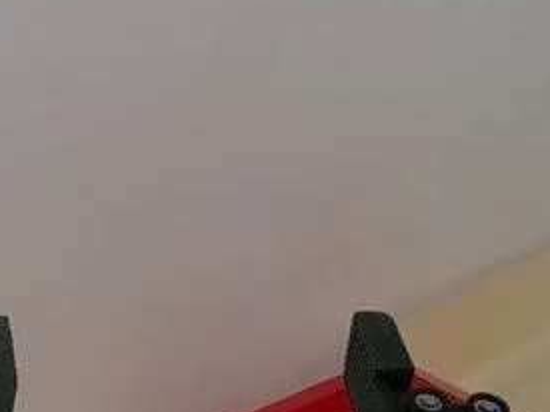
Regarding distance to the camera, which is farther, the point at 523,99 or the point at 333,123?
the point at 523,99

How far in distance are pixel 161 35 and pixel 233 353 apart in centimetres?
22.2

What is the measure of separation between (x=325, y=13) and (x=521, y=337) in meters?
0.31

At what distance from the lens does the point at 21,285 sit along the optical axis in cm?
44.9

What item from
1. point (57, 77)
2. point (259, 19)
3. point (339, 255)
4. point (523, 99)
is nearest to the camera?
point (57, 77)

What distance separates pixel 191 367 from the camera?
1.737 feet

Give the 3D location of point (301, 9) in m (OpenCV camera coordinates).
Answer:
(0.015, -0.127, 0.527)

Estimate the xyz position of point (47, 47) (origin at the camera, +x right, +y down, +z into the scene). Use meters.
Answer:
(-0.127, -0.088, 0.432)

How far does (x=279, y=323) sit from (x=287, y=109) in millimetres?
152

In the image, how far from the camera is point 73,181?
0.46 metres

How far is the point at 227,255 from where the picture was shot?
0.53 m

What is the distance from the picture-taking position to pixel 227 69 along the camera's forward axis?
1.651 ft

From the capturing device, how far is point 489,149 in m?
0.66

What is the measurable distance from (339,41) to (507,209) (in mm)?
238

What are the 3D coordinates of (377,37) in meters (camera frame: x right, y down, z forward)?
(0.069, -0.117, 0.571)

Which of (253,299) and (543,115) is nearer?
(253,299)

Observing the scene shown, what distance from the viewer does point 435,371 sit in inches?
23.95

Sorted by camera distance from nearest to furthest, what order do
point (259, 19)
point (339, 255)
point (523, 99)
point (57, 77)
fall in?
point (57, 77)
point (259, 19)
point (339, 255)
point (523, 99)

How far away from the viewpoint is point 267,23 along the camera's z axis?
0.51 m

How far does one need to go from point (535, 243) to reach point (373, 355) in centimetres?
58.7

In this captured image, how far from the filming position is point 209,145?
19.90 inches

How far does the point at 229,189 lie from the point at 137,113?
85 mm

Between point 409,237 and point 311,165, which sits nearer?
point 311,165
